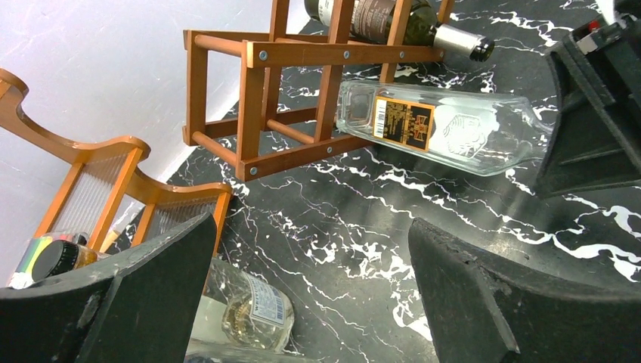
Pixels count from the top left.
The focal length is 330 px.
Horizontally, the dark bottle at (373, 20) is offset from the gripper to the right.
In the gripper's forward direction, the gap from the tips to the dark bottle at (373, 20) measures 15.1 inches.
